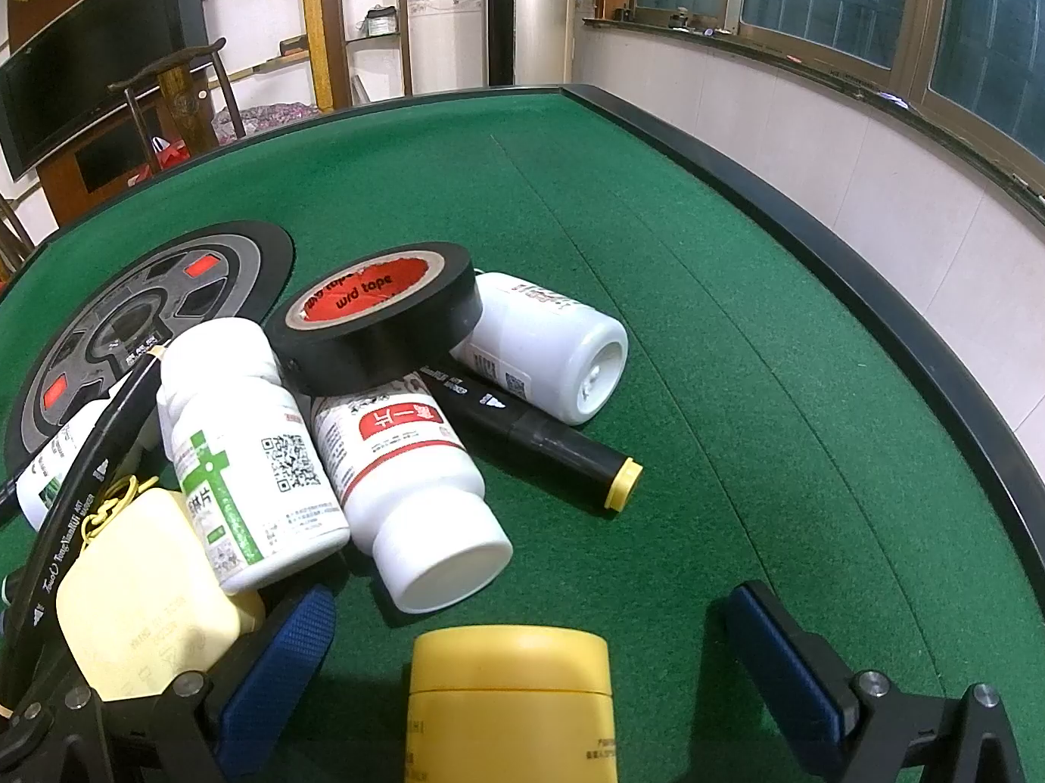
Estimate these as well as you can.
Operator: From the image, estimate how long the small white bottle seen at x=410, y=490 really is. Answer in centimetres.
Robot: The estimated length of the small white bottle seen at x=410, y=490 is 5.3 cm.
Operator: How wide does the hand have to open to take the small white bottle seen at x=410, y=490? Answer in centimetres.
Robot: The small white bottle seen at x=410, y=490 is approximately 3.0 cm in width.
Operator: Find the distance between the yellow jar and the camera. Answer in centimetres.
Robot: From the viewpoint of this photo, the yellow jar is 6.5 cm away.
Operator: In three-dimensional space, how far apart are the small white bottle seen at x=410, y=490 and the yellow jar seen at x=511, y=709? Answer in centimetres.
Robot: From the small white bottle seen at x=410, y=490 to the yellow jar seen at x=511, y=709 it is 4.8 cm.
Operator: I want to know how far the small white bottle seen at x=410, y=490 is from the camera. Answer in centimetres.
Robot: The small white bottle seen at x=410, y=490 has a depth from the camera of 9.3 cm.
